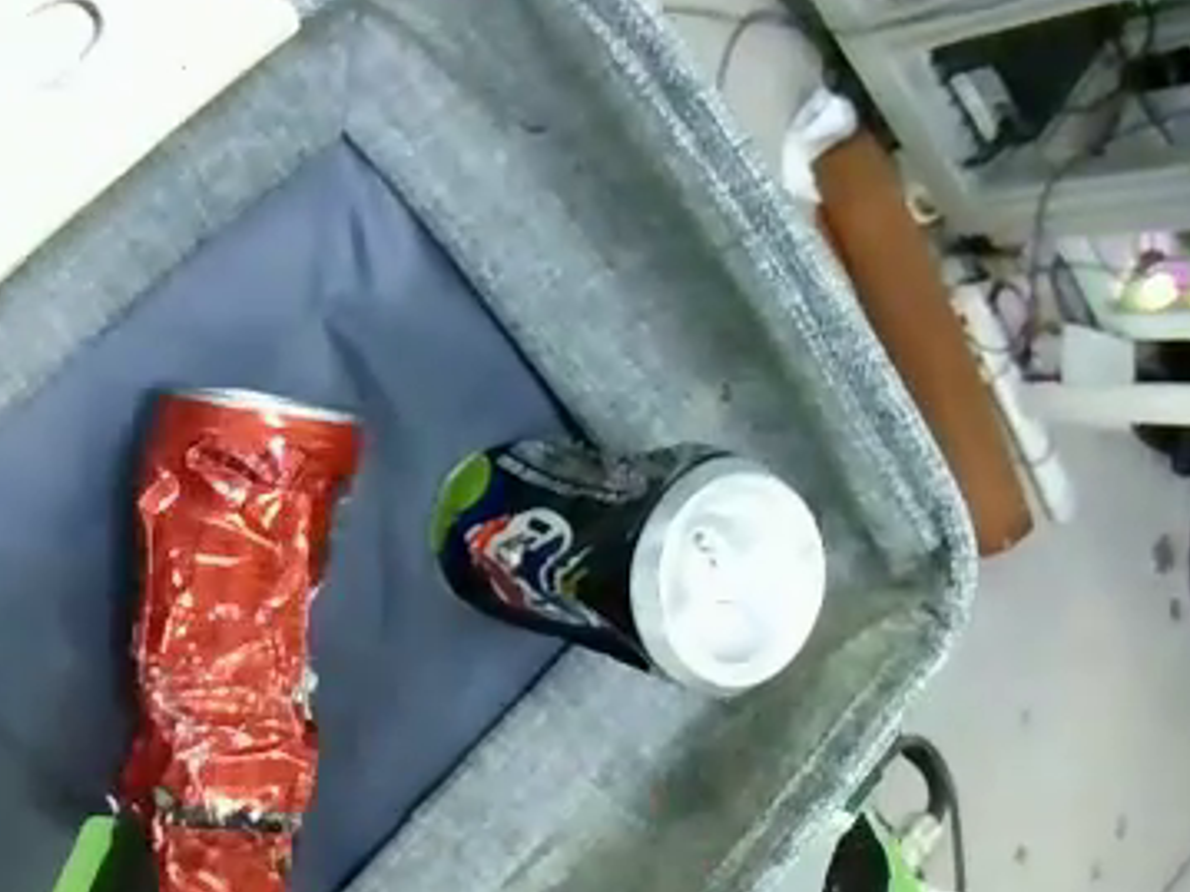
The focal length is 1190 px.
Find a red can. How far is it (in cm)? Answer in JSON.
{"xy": [246, 472], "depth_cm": 30.2}
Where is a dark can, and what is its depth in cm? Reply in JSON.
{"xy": [674, 562], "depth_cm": 27.6}
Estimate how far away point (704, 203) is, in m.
0.303
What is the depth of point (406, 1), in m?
0.289
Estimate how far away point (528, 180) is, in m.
0.333
